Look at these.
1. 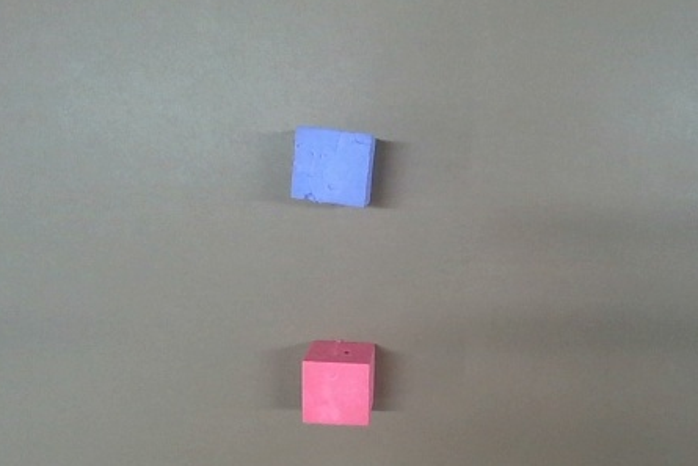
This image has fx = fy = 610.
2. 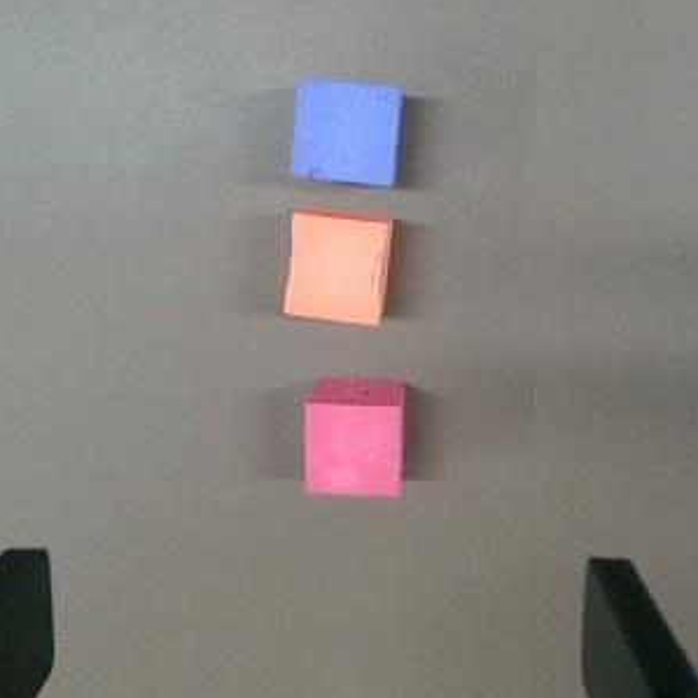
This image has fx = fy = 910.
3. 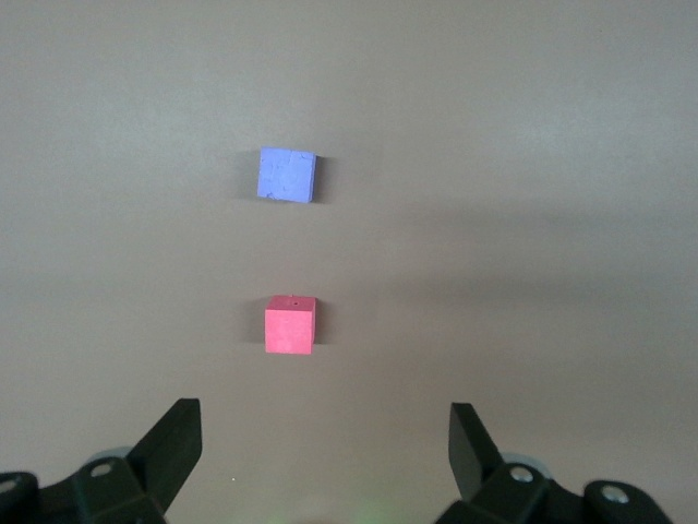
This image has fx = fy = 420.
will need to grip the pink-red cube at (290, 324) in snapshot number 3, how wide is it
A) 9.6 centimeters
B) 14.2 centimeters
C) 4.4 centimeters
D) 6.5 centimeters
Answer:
D
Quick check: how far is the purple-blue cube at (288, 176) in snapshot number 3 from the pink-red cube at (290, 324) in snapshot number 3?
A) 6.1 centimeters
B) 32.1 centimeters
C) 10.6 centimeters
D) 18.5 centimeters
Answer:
D
